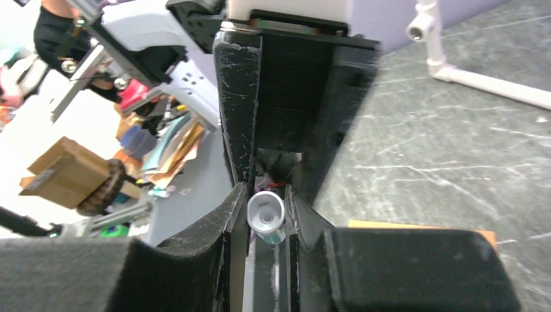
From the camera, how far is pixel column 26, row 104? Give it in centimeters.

Its depth is about 236.8 cm.

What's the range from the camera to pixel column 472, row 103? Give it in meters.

0.536 m from the camera.

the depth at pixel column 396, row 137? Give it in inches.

About 22.8 in from the camera.

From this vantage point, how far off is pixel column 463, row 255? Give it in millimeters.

Roughly 32 mm from the viewpoint.

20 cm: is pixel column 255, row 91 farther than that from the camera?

no

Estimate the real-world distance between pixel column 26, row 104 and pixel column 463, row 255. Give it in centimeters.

The distance is about 322.6 cm.

